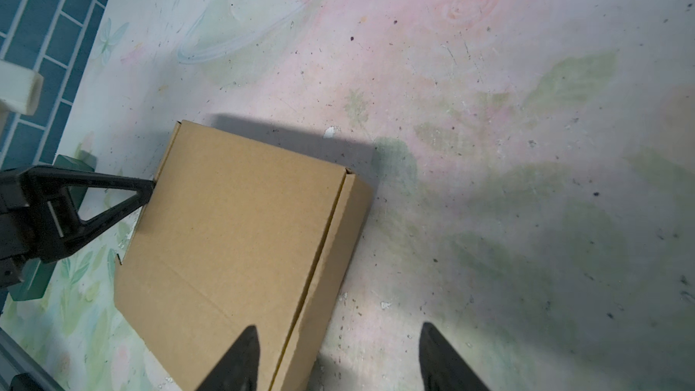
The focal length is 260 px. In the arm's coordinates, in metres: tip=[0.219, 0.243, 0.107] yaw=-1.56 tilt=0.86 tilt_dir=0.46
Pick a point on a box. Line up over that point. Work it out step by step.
Box: pixel (245, 236)
Going straight down, the gripper lands at: (397, 305)
Error right in the picture ≈ -0.096 m
Error up in the picture ≈ 0.044 m
Picture right, in the arm's axes = (cos(yaw), sin(yaw)) = (cos(-1.56), sin(-1.56)) = (0.011, -1.000)
Picture up, in the arm's axes = (-sin(yaw), cos(yaw)) = (1.000, 0.011)
Move = error right × picture right + error up × picture up = -0.096 × (0.011, -1.000) + 0.044 × (1.000, 0.011) = (0.043, 0.096) m
Goal = tip + move = (0.219, 0.243) + (0.043, 0.096) = (0.262, 0.339) m
Distance to move = √(0.043² + 0.096²) = 0.105 m
Lined up before moving (within 0.02 m)? 0.105 ≥ 0.02, so no
